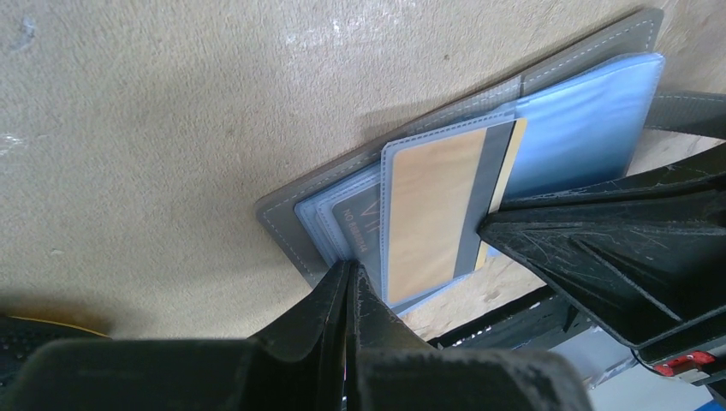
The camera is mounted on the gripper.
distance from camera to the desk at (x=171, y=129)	10 cm
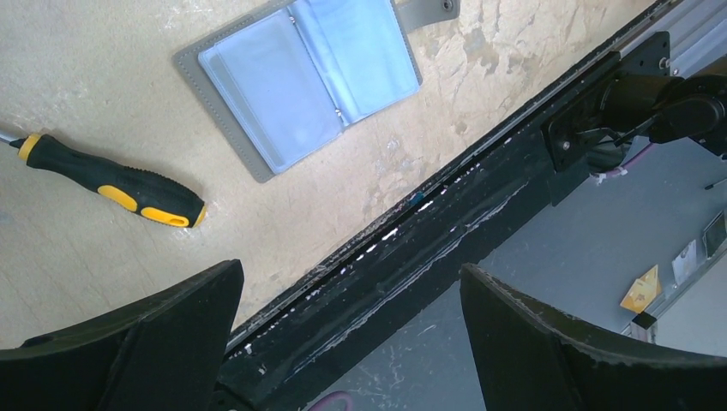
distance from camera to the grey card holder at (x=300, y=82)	26 cm
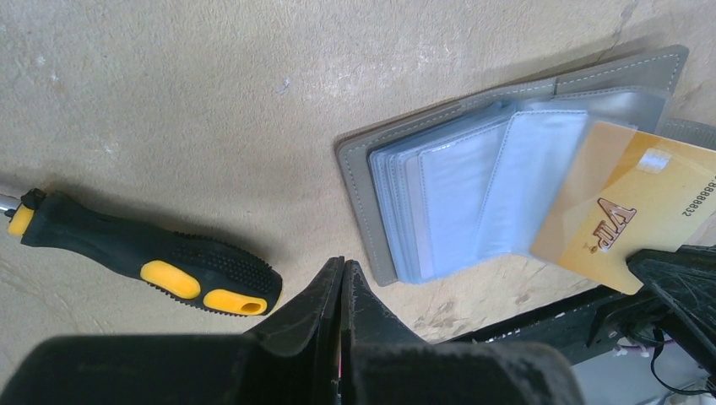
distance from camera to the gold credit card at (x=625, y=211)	16 cm
